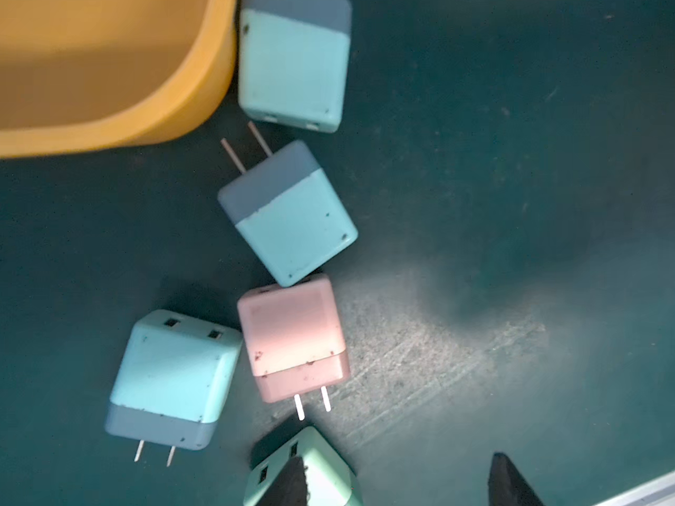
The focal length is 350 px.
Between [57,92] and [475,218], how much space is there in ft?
0.614

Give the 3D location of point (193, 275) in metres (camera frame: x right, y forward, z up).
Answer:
(-0.064, 0.178, -0.010)

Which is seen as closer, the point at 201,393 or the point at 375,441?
the point at 201,393

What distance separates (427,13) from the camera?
163 millimetres

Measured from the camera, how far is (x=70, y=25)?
0.156 meters

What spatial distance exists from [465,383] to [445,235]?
0.270 ft

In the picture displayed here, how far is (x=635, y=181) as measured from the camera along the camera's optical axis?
0.595 feet

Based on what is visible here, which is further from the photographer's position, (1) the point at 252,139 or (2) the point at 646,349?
(2) the point at 646,349

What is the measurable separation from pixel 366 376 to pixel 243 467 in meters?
0.076

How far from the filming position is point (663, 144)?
0.179 metres

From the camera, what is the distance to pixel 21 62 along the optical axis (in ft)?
0.517

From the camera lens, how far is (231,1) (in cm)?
10.0

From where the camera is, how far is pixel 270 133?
0.169 meters

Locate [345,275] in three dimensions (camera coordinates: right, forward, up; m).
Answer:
(0.005, 0.181, -0.011)

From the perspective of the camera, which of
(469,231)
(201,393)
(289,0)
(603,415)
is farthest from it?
(603,415)

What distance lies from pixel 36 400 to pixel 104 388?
2.7 centimetres

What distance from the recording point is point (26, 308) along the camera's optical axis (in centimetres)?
17.6

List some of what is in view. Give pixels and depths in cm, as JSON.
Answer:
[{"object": "yellow bin", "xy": [221, 27], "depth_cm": 10.0}, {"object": "tabletop", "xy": [418, 343], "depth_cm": 19.0}]
